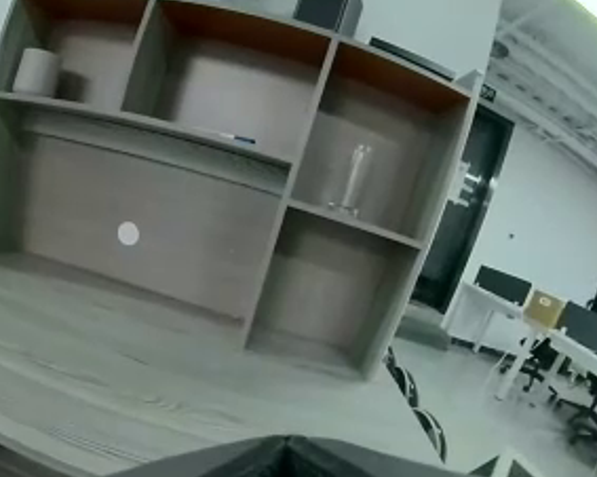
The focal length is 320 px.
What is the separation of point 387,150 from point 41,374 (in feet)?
2.250

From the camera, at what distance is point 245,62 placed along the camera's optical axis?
1.957 feet

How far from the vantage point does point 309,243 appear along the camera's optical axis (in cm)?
65.1

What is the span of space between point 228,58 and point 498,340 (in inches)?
162.68

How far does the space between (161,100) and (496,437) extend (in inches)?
100.90

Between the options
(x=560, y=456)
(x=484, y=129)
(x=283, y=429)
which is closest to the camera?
(x=283, y=429)

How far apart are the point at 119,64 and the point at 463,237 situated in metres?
3.662

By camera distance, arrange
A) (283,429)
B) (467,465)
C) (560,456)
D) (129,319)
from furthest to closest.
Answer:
(560,456) → (467,465) → (129,319) → (283,429)

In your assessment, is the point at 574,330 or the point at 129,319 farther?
the point at 574,330

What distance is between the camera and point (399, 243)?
0.613m

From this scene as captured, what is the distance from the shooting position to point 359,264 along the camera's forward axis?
66.3cm

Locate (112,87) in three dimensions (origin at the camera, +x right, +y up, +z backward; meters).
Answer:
(-0.377, 0.324, -0.582)

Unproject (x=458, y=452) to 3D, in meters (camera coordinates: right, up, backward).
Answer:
(0.949, -1.205, -1.484)

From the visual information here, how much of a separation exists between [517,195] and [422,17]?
3.451 metres

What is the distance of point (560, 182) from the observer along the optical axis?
3231 millimetres

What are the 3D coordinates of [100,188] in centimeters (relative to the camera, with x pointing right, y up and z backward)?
(-41.7, 11.5, -60.9)

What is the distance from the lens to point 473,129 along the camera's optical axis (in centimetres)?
328.2

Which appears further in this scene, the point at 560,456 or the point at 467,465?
the point at 560,456

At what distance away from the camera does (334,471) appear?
0.246ft

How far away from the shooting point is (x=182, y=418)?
1.045 feet

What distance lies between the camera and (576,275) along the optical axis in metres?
3.379

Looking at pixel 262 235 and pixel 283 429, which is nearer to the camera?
pixel 283 429

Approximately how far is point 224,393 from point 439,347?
336.8cm
